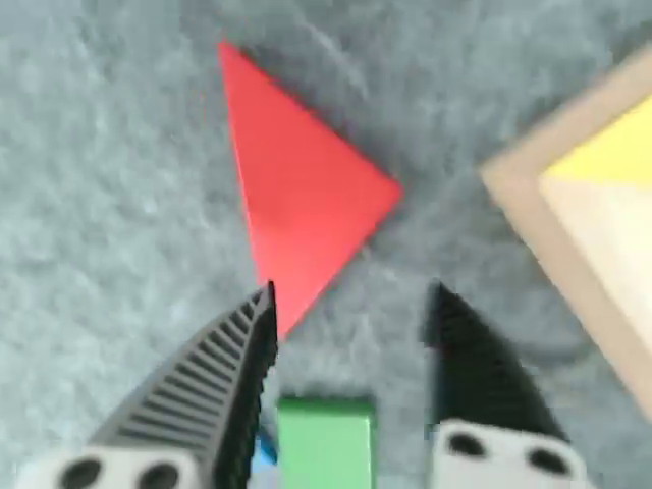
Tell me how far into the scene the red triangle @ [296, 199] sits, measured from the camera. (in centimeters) Roughly 13.9 centimeters from the viewpoint.
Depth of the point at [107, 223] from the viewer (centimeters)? That's 14.8 centimeters.
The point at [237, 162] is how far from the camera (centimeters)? Its depth is about 13.5 centimeters.
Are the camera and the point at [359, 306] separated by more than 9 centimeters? Yep.
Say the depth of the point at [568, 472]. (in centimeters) Approximately 7.0 centimeters.
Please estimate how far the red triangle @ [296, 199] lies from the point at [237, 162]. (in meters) Best guess: 0.020 meters.
